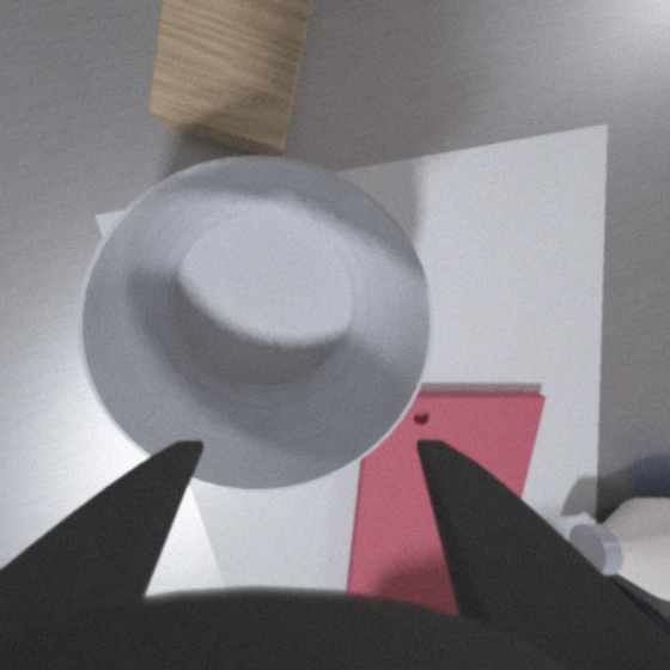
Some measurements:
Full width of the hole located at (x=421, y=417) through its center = 1.0 cm
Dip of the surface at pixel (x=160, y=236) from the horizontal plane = 74°
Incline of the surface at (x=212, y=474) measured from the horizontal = 89°
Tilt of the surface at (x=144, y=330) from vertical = 17°
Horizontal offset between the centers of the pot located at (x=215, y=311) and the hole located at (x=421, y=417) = 11.3 cm
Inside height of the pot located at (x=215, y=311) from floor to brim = 6.9 cm
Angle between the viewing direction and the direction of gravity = 19°
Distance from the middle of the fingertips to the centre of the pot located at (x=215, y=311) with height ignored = 1.5 cm
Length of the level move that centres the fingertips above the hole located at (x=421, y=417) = 9.9 cm
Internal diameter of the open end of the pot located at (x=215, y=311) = 12.3 cm
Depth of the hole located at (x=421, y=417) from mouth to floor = 0.6 cm
